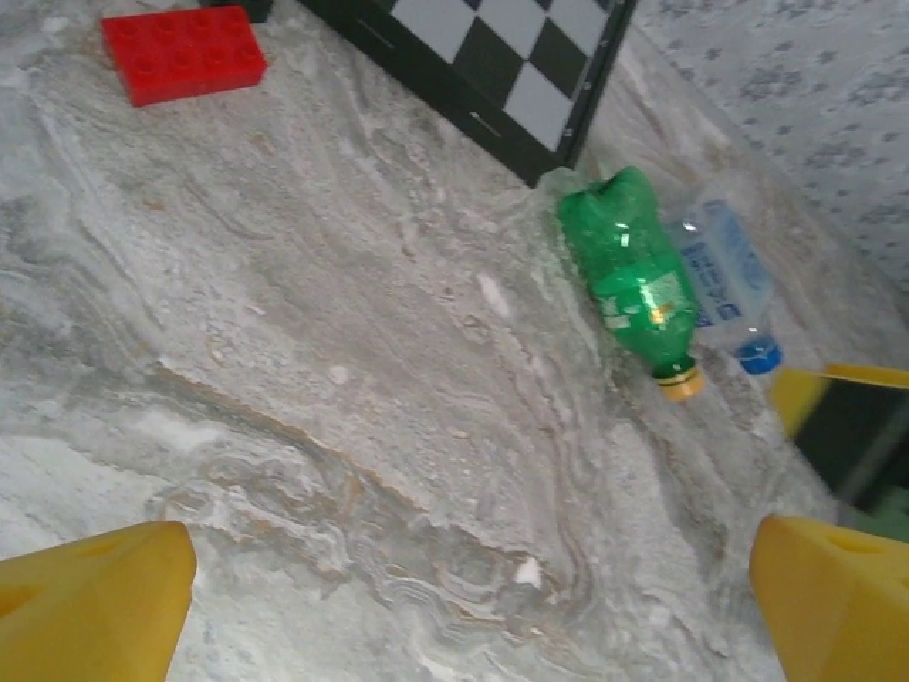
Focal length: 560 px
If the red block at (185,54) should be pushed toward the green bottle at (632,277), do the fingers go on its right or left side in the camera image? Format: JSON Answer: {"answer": "left"}
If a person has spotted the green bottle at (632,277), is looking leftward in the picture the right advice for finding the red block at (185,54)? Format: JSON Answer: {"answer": "yes"}
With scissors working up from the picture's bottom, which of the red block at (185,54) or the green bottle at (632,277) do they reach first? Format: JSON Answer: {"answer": "the green bottle"}
